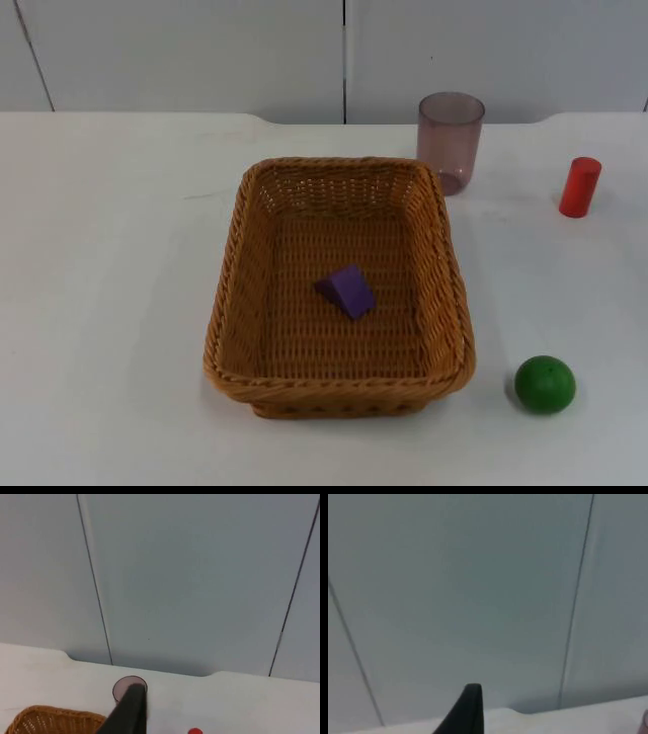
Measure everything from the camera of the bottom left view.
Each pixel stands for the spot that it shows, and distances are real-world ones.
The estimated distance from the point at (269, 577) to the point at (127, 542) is 10.9 inches.
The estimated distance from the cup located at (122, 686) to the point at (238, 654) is 11.1 inches.
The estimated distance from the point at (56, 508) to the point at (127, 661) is 16.6 inches.
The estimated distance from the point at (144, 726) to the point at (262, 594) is 21.5 inches.
